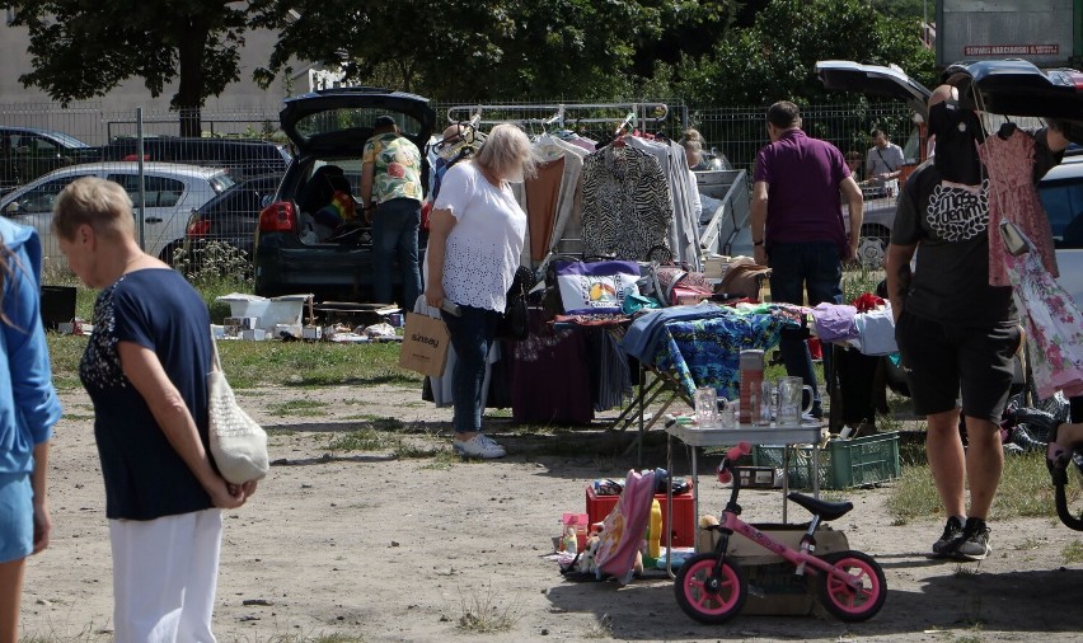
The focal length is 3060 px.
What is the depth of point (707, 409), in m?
12.537
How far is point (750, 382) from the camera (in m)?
12.306
